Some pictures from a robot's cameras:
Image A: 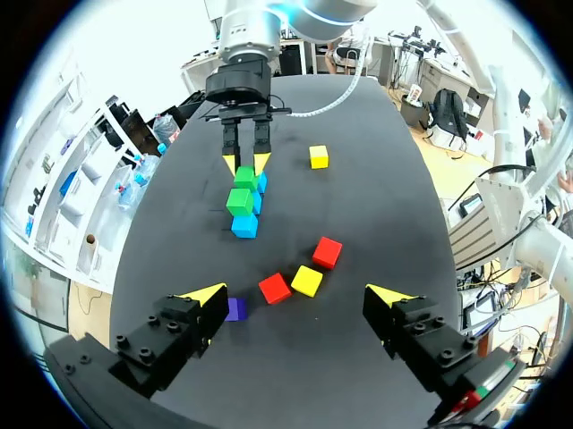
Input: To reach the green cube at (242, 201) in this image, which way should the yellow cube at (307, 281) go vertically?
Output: Up.
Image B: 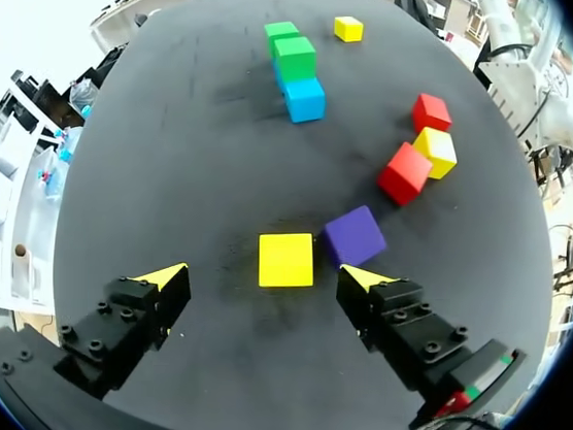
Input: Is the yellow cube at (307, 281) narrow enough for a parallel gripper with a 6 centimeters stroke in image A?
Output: Yes.
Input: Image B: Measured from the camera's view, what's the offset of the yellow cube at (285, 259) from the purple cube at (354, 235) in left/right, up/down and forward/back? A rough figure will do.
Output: Left: 4 centimeters, down: 1 centimeter and forward: 0 centimeters.
